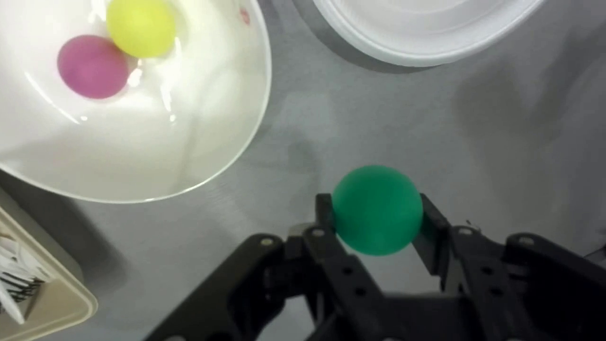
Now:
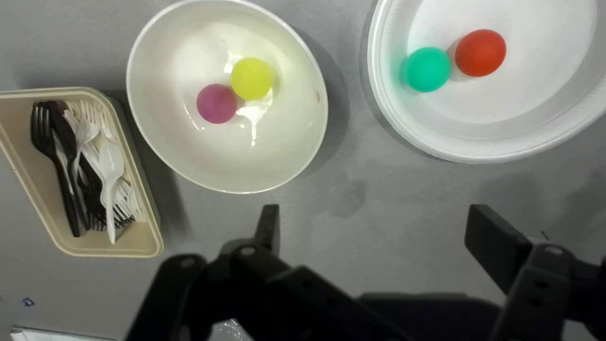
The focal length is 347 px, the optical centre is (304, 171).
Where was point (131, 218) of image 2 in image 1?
[37, 280]
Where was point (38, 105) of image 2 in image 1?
out of view
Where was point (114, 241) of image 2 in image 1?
[24, 320]
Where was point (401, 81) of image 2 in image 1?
out of view
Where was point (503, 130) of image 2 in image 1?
[475, 10]
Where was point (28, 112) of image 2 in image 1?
out of view
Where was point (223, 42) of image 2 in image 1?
out of view
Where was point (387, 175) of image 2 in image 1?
[351, 112]
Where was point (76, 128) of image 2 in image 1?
out of view
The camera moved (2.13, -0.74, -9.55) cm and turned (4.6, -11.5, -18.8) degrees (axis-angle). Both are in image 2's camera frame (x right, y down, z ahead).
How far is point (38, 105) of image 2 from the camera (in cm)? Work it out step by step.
In image 1: out of view, so can't triangulate
Depth ≈ 40.4 cm
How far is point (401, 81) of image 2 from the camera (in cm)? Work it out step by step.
In image 1: out of view, so can't triangulate
Depth ≈ 33.9 cm
